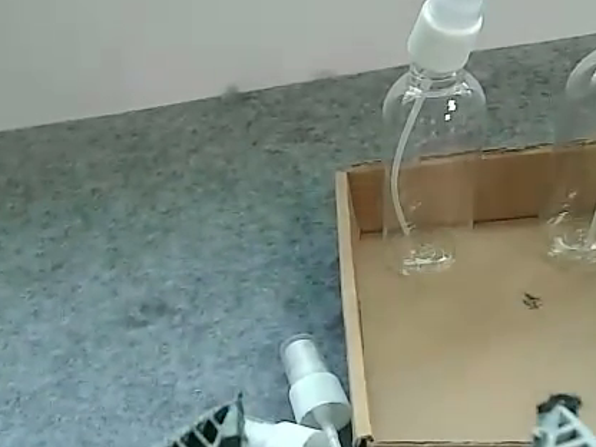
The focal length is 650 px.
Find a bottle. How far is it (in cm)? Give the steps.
Location: (434, 109)
Opposite edges: (384, 124), (482, 127)
Size in pixels = √((482 − 384)² + (127 − 124)²) = 98 px
True size ≈ 3.9 cm
Distance = focal length × true size ÷ size in pixels = 650 × 3.9 ÷ 98 = 25.9 cm
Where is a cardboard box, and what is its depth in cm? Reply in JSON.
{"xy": [453, 360], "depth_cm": 27.8}
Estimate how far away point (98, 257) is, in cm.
36.4
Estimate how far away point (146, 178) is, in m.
0.406
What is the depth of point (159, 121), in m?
0.447
